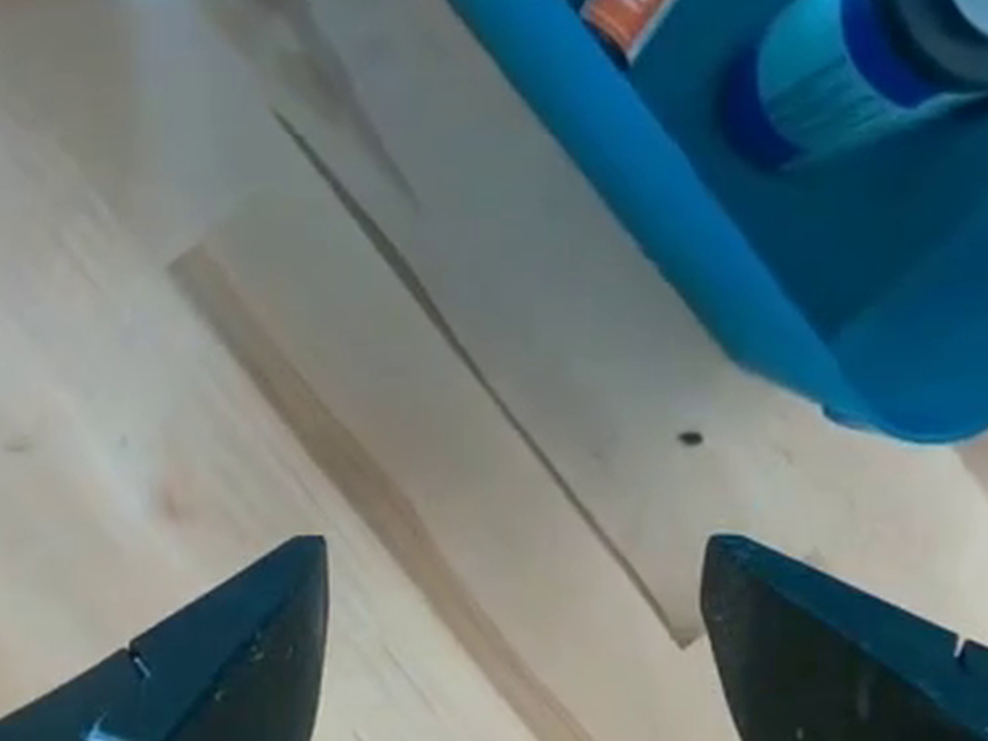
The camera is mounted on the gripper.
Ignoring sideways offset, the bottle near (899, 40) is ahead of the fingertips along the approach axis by 6 cm.
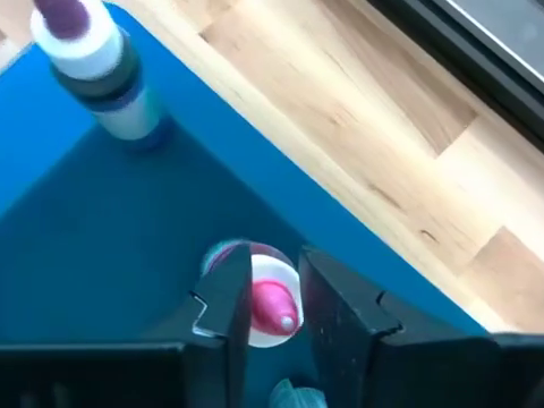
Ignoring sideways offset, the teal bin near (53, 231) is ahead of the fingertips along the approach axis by 9 cm.
